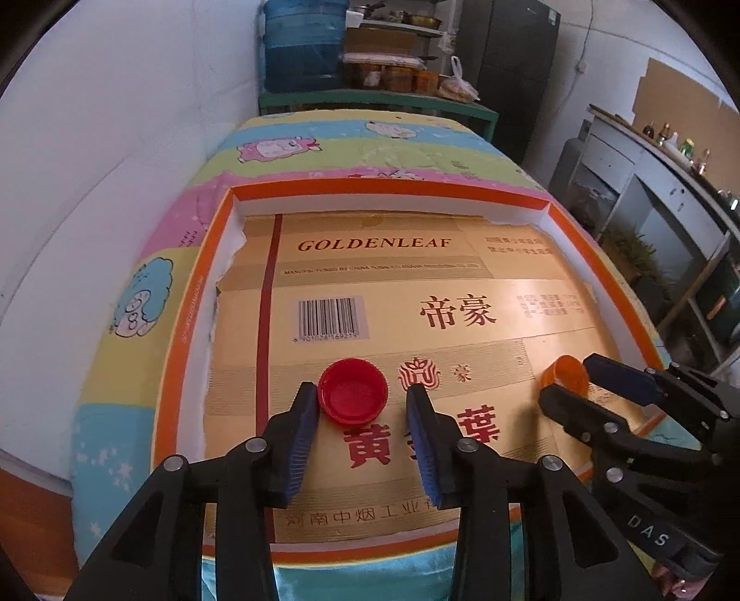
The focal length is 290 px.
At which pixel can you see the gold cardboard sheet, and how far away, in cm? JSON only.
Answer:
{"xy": [416, 296], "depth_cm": 17.0}

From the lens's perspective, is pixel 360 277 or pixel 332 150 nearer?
pixel 360 277

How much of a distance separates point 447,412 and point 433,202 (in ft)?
0.58

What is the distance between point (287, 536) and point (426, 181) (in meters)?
0.25

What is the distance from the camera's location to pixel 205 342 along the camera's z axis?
13.7 centimetres

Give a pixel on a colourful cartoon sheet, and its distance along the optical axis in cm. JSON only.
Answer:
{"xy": [347, 143], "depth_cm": 35.1}

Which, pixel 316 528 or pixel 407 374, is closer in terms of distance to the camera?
pixel 316 528

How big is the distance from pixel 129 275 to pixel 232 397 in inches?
6.38

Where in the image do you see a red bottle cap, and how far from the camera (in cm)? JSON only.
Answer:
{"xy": [353, 392], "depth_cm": 12.8}

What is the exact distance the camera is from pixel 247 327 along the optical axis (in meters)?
0.14

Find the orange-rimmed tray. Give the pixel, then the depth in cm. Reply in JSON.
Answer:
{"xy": [184, 315], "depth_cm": 12.1}

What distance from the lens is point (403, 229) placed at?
0.22 metres

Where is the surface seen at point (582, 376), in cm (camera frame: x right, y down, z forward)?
(13.2, 3.6, 13.4)

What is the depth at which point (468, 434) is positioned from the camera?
12.4 cm

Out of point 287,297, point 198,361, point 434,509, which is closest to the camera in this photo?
point 434,509

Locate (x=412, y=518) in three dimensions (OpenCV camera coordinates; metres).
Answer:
(0.021, 0.087, 0.099)

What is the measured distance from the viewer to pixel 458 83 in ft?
2.34

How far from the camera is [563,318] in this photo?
174mm

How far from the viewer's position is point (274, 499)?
0.215 feet

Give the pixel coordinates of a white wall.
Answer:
(115,162)

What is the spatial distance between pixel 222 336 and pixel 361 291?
0.275 feet

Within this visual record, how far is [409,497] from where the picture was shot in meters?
0.10
